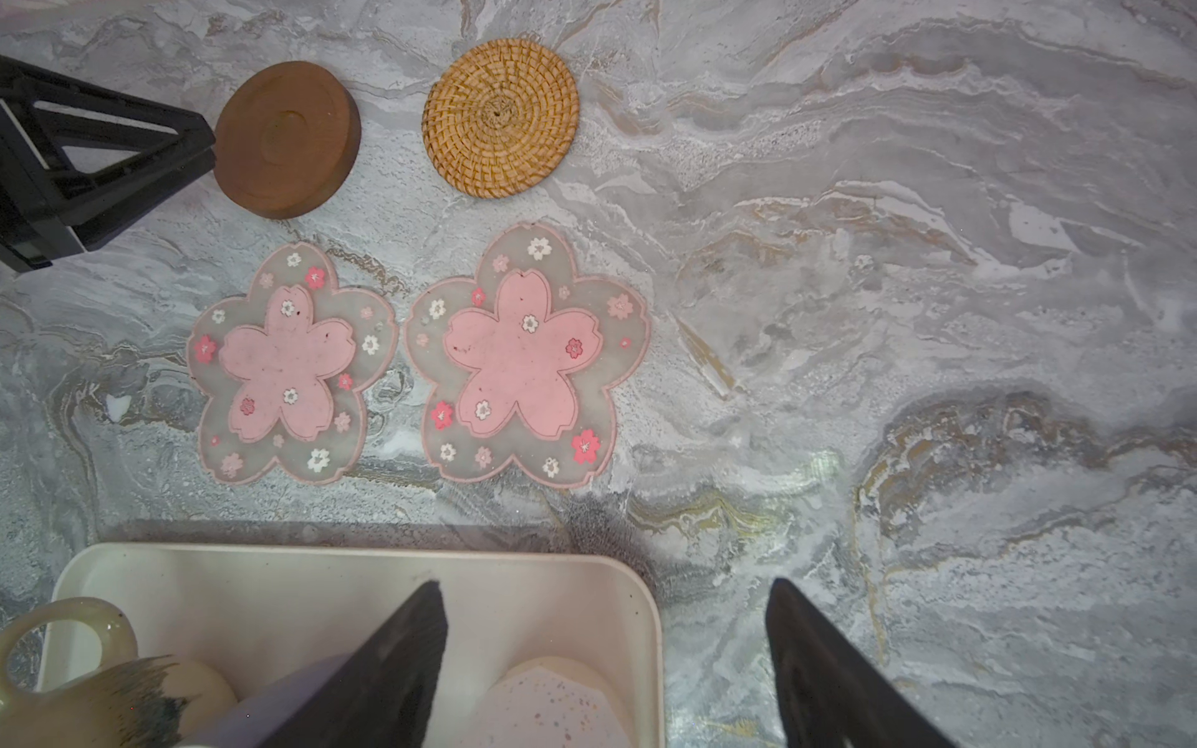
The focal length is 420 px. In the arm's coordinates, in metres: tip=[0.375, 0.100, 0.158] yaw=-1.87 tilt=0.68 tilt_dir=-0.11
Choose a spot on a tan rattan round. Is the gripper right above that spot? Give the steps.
Tan rattan round: at (500, 116)
Spot straight below the gripper: (635, 514)
Offset right in the image ≈ -0.085 m
Offset up in the image ≈ 0.236 m
Image right, in the arm's axes = (cos(yaw), sin(yaw)) = (cos(-1.87), sin(-1.87)) = (-0.295, -0.956)
Image up, in the arm's axes = (-sin(yaw), cos(yaw)) = (0.956, -0.295)
Move = offset right × image right + offset up × image up = -0.085 × (-0.295, -0.956) + 0.236 × (0.956, -0.295) = (0.251, 0.012) m
Target = tip + move = (0.375, 0.100) + (0.251, 0.012) = (0.626, 0.112) m
Length of the move = √(0.251² + 0.012²) = 0.251 m
Lined up (within 0.02 m)? 0.251 ≥ 0.02, so no
